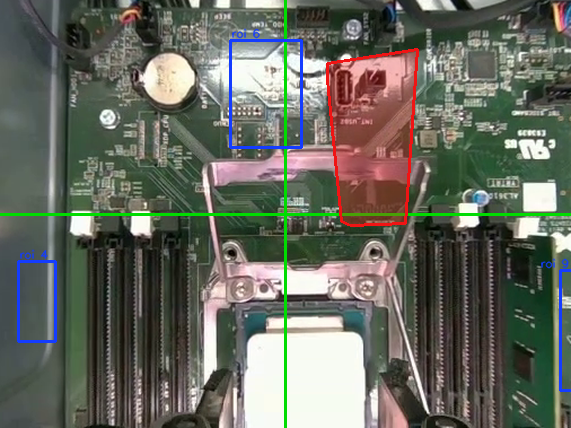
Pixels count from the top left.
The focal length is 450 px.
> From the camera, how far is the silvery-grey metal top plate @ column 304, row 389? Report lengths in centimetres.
Approx. 16.6 centimetres
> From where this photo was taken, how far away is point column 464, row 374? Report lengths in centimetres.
Approx. 17.4 centimetres
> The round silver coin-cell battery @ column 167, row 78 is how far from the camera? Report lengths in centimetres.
Approx. 16.6 centimetres
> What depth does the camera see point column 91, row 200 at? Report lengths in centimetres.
Approx. 17.1 centimetres
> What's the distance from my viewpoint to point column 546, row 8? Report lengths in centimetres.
Approx. 16.5 centimetres
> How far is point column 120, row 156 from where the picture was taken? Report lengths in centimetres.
Approx. 17.1 centimetres
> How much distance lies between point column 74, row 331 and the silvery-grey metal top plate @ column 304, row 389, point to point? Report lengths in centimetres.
Approx. 8.9 centimetres
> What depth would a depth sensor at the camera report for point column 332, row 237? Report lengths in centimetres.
Approx. 17.5 centimetres
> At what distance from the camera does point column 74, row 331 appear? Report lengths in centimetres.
Approx. 16.8 centimetres
